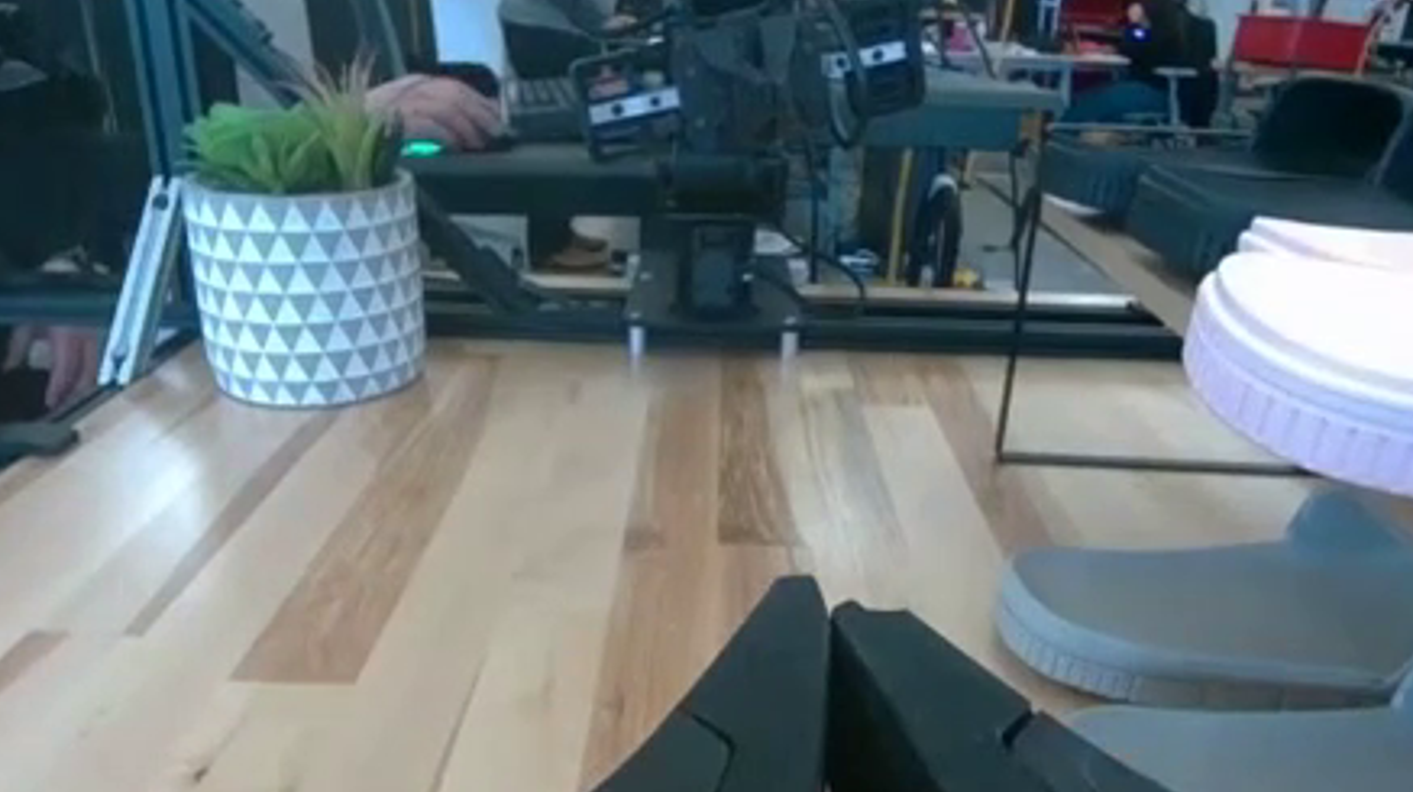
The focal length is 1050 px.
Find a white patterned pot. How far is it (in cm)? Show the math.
Location: (305, 256)
Edges: (198, 298), (421, 288)
Size in the image = √((421 - 198)² + (298 - 288)²) = 223 px
Real size ≈ 12.5 cm
Depth = focal length × real size / size in the image = 1050 × 12.5 / 223 = 58.9 cm
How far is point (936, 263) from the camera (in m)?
1.517
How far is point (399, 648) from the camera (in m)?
0.402
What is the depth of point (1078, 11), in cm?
522.8
